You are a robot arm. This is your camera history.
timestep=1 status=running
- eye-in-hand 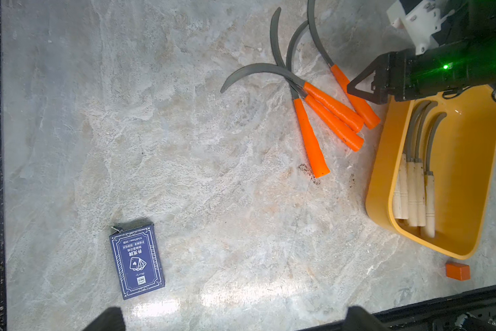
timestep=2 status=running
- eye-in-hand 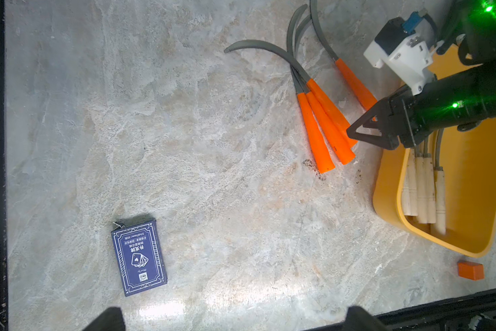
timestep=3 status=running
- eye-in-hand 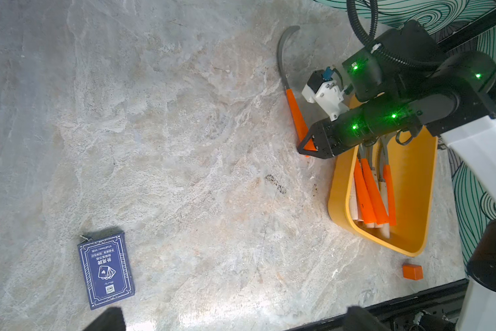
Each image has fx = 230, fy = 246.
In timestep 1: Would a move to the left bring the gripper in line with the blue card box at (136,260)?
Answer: yes
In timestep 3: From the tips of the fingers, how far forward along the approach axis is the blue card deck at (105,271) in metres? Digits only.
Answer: 0.183
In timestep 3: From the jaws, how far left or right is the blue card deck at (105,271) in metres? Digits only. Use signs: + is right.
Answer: -0.189
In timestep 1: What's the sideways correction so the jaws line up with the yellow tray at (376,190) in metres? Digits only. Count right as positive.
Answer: 0.277
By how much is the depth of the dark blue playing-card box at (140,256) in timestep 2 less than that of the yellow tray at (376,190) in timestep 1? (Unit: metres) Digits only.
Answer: 0.108
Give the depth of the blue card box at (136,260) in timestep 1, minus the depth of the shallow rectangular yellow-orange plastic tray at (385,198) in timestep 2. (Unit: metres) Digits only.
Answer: -0.079
